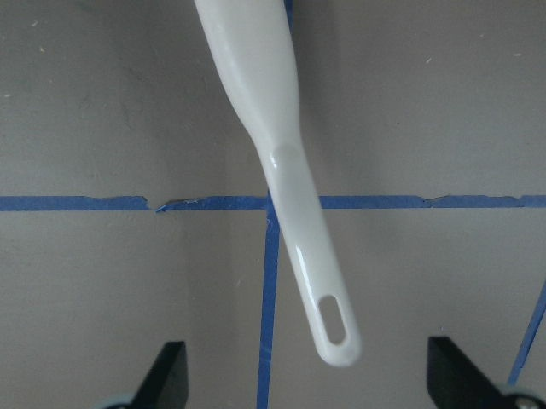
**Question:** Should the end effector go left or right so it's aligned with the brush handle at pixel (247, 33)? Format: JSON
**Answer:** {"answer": "left"}

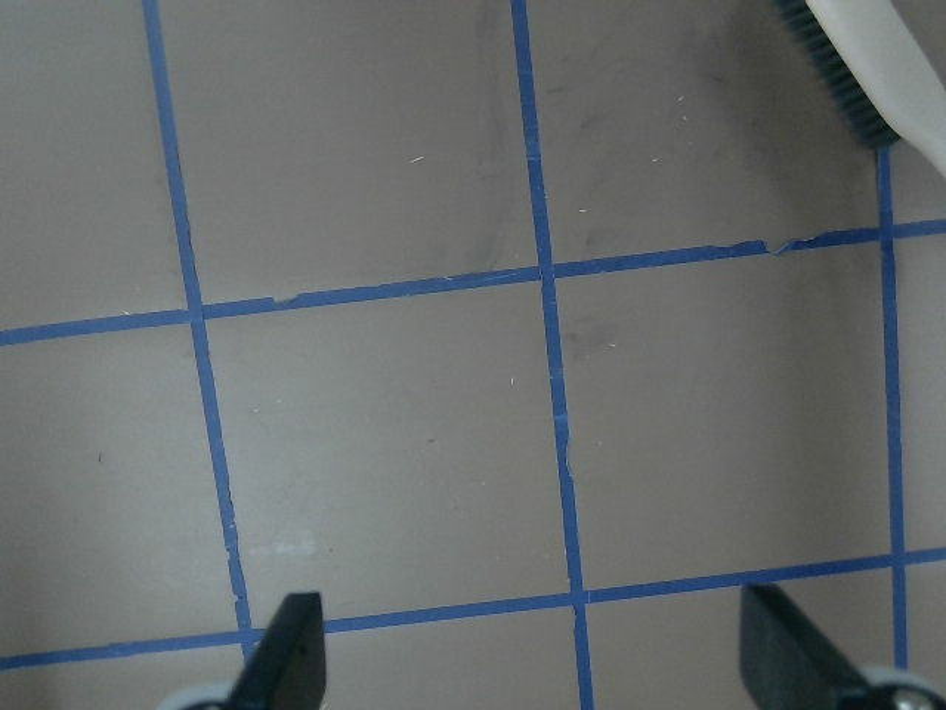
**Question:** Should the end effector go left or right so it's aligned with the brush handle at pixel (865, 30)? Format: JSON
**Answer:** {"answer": "right"}

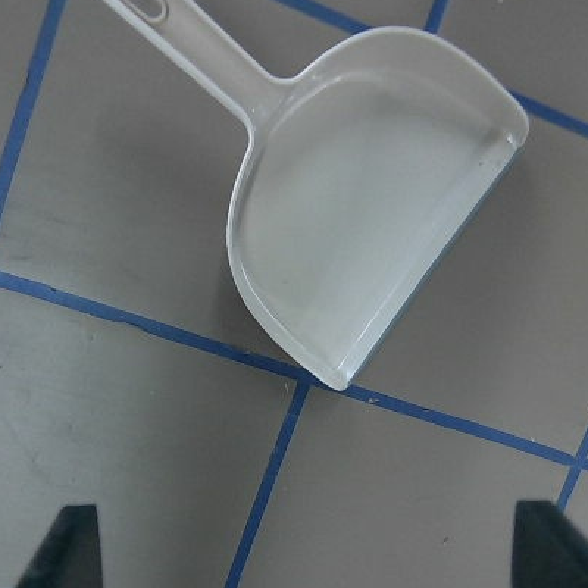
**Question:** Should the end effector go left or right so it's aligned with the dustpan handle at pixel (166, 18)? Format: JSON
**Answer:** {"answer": "left"}

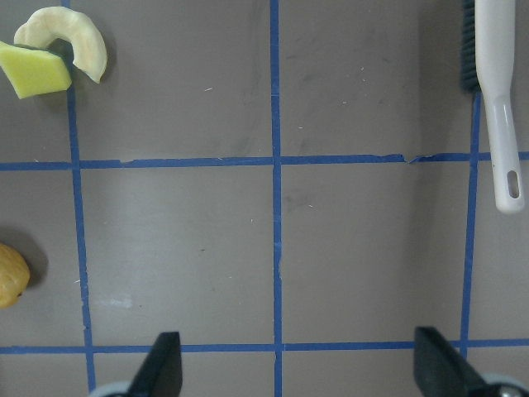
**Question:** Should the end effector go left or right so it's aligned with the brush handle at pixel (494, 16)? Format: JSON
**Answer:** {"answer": "right"}

